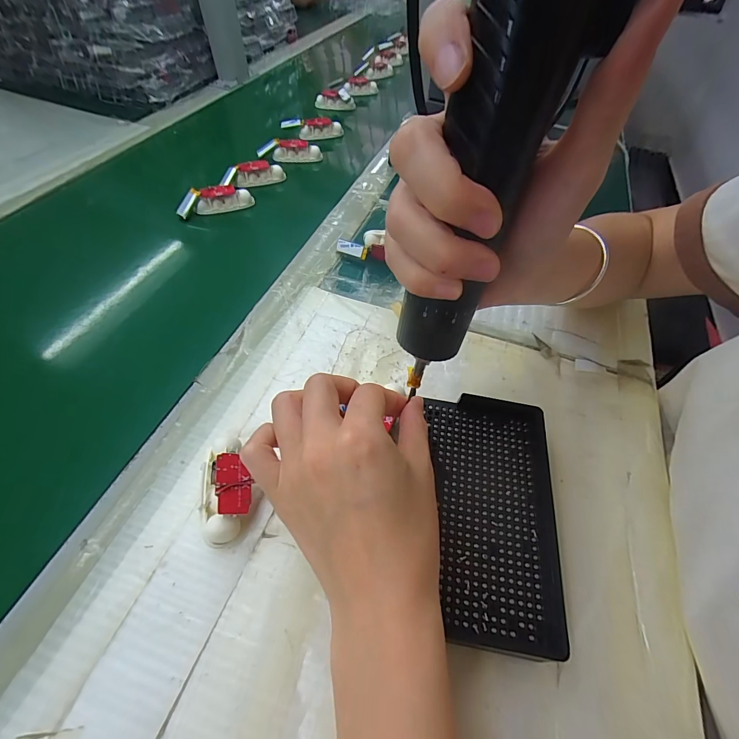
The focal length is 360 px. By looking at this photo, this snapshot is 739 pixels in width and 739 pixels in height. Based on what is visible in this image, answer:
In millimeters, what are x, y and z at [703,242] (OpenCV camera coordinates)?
(218, -83, 232)

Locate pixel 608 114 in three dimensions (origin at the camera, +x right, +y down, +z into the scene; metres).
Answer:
(0.076, -0.081, 0.114)

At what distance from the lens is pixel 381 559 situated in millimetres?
148

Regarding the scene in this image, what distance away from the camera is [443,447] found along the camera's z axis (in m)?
0.237

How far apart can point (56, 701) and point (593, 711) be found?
25.0cm

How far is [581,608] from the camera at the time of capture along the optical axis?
19.6 centimetres

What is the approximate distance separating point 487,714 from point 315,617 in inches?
3.68

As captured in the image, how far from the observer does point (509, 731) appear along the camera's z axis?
0.169 m

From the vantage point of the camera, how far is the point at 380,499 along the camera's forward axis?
151mm

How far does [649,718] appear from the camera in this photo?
6.80 inches

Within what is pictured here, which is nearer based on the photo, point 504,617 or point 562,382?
point 504,617

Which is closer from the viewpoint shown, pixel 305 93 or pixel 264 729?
pixel 264 729

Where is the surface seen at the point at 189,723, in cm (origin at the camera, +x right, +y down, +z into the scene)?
(-8.1, 15.9, 16.6)

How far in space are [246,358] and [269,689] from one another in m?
0.205

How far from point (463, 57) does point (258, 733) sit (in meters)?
0.273

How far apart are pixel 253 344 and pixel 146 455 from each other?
108 mm

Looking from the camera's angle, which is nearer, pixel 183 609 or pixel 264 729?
pixel 264 729

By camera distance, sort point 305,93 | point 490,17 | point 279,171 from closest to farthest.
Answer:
point 490,17 → point 279,171 → point 305,93

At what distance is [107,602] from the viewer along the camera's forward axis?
0.628 ft

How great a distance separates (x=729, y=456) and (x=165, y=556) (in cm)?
31.2

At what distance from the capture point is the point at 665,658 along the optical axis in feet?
0.614

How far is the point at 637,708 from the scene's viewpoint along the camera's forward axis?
0.175 metres

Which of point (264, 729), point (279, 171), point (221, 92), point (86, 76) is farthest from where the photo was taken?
point (221, 92)
